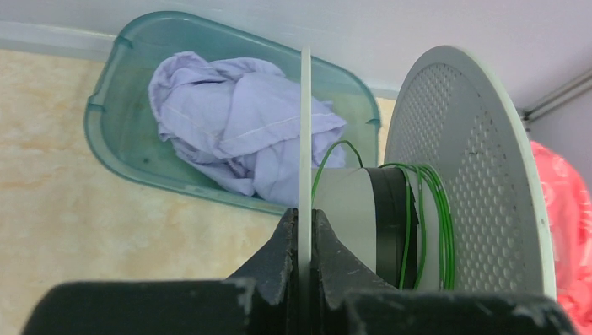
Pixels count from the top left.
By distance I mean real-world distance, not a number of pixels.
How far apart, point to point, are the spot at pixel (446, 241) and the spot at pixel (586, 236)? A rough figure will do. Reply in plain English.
The distance of the spot at pixel (446, 241) from the spot at pixel (586, 236) is about 52 cm.
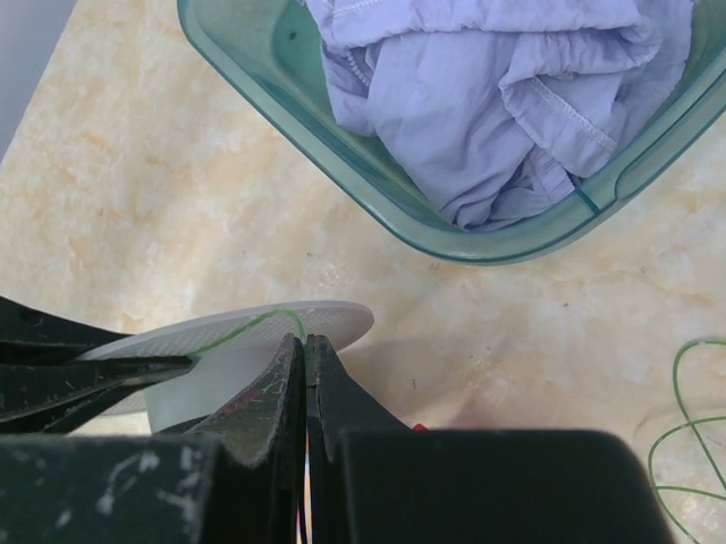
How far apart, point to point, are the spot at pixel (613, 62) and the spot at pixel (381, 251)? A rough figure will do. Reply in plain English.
The distance of the spot at pixel (613, 62) from the spot at pixel (381, 251) is about 18 cm.
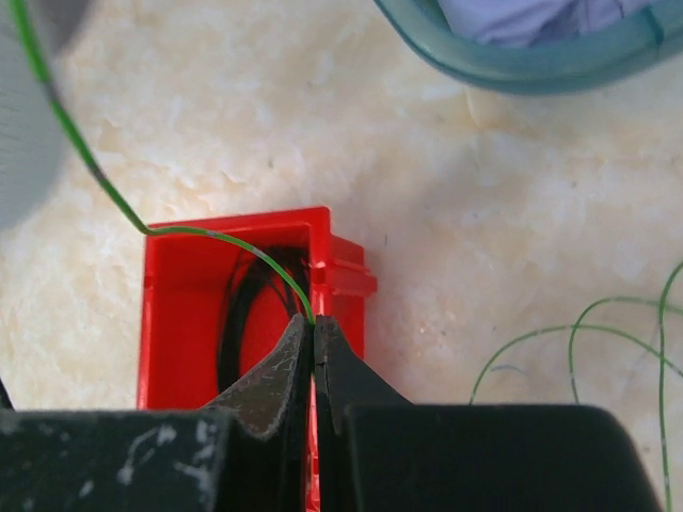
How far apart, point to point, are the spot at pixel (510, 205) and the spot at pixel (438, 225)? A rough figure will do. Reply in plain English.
The distance of the spot at pixel (510, 205) from the spot at pixel (438, 225) is about 4 cm.
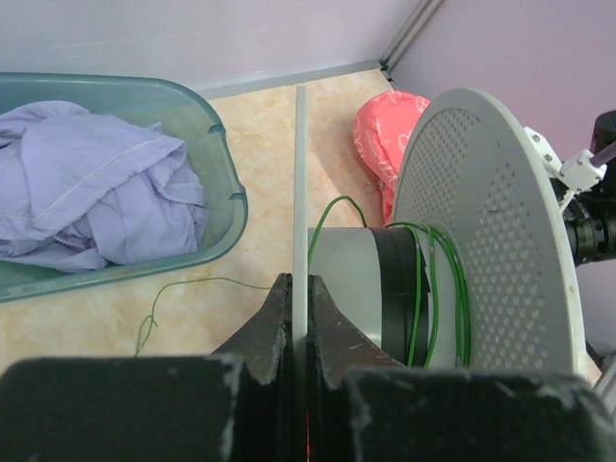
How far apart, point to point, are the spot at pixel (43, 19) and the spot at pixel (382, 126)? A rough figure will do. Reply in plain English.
The distance of the spot at pixel (43, 19) from the spot at pixel (382, 126) is about 43 cm.
